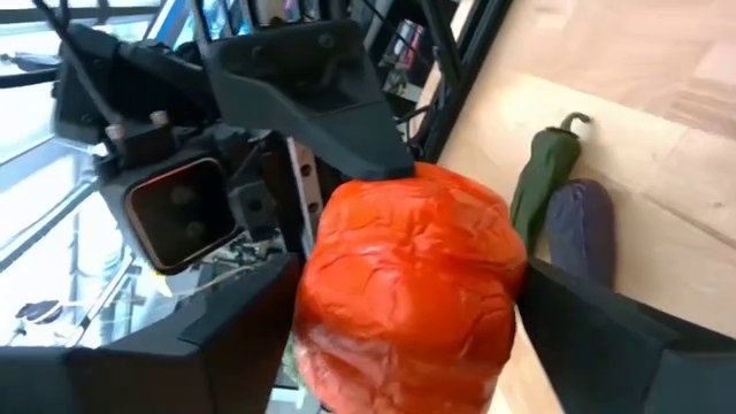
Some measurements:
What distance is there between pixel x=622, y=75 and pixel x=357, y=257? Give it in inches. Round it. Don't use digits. eleven inches
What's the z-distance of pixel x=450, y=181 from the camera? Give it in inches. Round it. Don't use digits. four inches
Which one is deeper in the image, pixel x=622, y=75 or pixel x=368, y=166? pixel x=622, y=75
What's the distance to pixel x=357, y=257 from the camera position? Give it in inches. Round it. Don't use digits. three inches
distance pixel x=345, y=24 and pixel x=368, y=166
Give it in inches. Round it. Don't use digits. three inches
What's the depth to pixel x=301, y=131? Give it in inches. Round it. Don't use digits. five inches
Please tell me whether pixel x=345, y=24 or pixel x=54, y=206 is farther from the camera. pixel x=54, y=206
